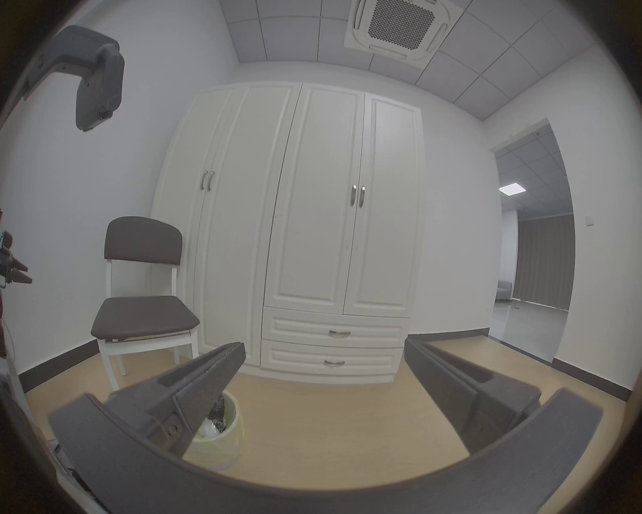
depth reading for the spot at 212,332 (cm) = 80.7
more distant of the spot at 453,275 / the spot at 343,237 = spot at 453,275
the spot at 446,340 depth value (cm) = 147.8
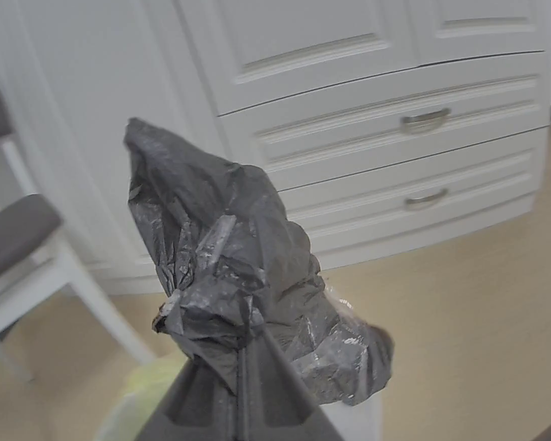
depth reading for the spot at 66,141 (cm) = 45.8
more distant of the spot at 130,409 / the spot at 110,342 = spot at 110,342
the spot at 404,178 depth value (cm) = 54.2
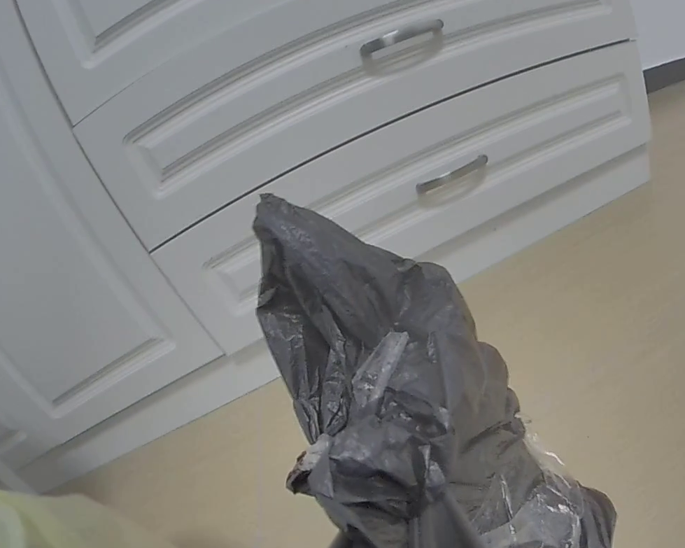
depth reading for the spot at 460,188 (cm) = 47.6
more distant of the spot at 483,267 / the spot at 389,175 = spot at 483,267
the spot at 169,273 depth value (cm) = 46.4
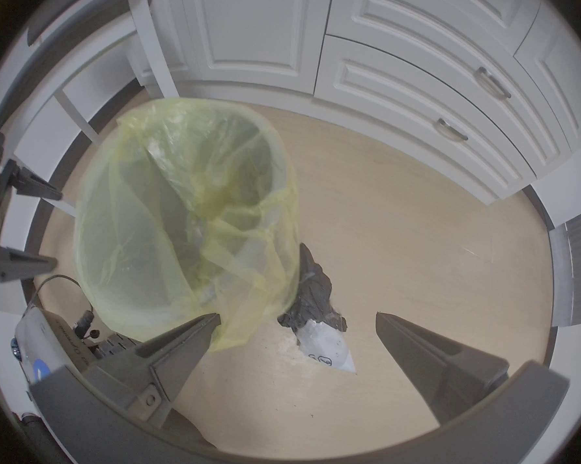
depth reading for the spot at 357,227 (cm) = 37.1
more distant of the spot at 375,352 / the spot at 287,139 = spot at 287,139
the spot at 373,92 depth value (cm) = 33.1
